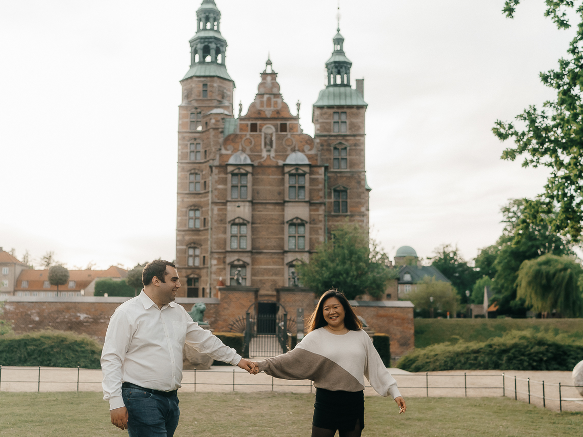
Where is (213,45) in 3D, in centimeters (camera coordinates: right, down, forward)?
(-539, -1190, 3942)

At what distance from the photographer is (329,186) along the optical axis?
35.5 metres

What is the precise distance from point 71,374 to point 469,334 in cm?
1975

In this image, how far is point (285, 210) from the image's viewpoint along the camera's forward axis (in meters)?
33.3

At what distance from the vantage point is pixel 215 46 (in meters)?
39.5

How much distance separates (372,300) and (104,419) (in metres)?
20.7

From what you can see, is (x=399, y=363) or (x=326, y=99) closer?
(x=399, y=363)

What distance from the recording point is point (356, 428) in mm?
4656

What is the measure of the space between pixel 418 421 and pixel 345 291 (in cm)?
1965

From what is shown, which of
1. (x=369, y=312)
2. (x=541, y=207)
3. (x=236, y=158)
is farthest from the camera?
(x=236, y=158)

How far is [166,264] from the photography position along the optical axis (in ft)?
14.8

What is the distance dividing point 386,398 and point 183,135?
95.7 feet

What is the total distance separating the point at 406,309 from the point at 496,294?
3286cm

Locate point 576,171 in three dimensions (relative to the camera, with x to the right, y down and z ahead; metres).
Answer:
(6.95, -1.14, 13.95)

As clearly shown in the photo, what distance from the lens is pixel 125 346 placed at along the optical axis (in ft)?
13.7

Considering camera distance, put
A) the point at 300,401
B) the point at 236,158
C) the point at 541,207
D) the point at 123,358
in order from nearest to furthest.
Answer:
the point at 123,358
the point at 300,401
the point at 541,207
the point at 236,158

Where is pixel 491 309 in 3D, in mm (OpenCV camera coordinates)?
(20094, 9092, 57300)

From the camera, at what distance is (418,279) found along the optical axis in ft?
253

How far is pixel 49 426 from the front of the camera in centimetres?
885

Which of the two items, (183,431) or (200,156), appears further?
(200,156)

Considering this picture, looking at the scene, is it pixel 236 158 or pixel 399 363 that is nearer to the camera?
pixel 399 363

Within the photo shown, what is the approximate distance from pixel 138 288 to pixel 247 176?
9332 millimetres

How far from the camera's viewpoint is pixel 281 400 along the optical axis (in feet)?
38.2
